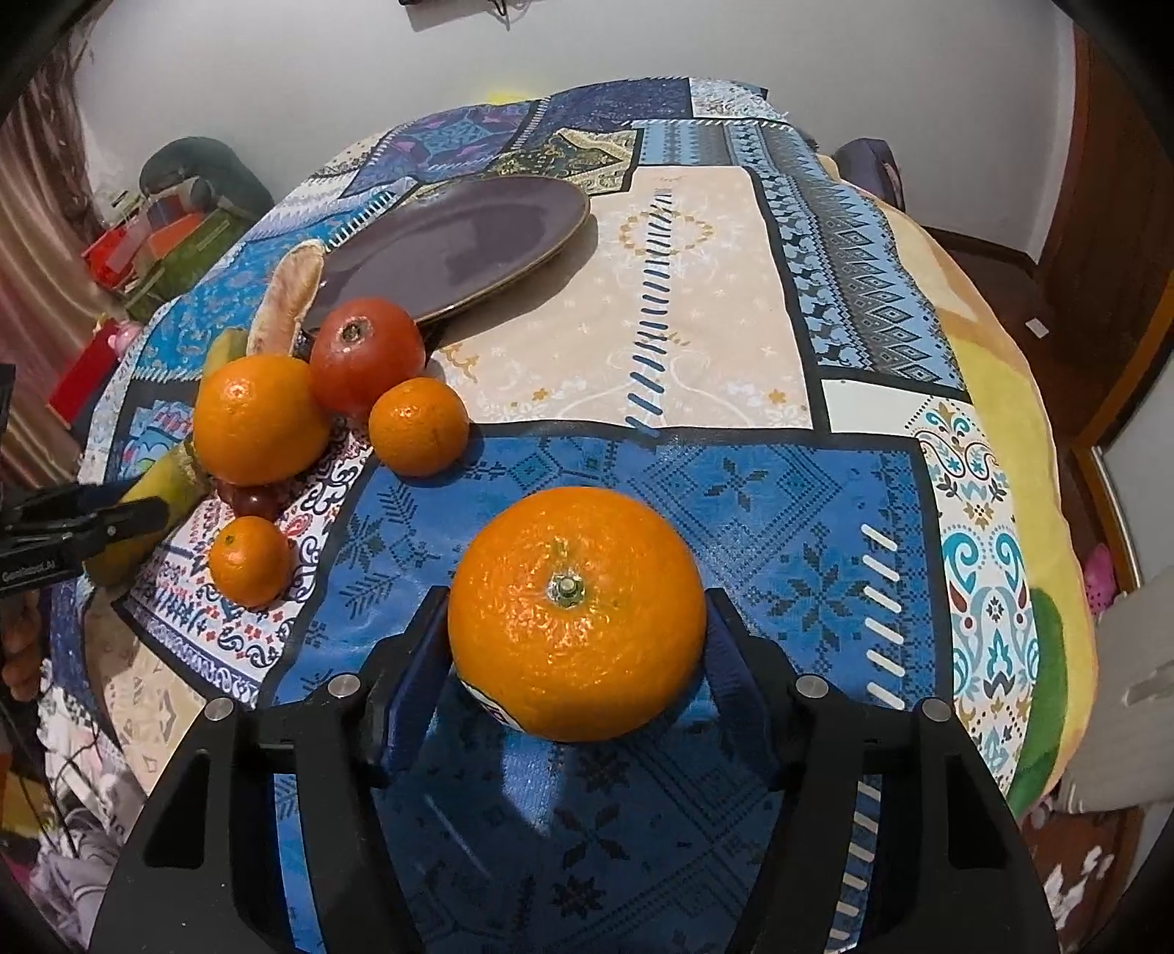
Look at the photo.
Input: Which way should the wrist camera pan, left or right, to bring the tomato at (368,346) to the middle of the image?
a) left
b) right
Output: a)
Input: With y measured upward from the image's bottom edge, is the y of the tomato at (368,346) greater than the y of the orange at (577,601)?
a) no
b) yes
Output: b)
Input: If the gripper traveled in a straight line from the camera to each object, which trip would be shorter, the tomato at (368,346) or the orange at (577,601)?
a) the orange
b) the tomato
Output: a)
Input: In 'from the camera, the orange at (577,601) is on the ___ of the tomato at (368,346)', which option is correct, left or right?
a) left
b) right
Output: b)
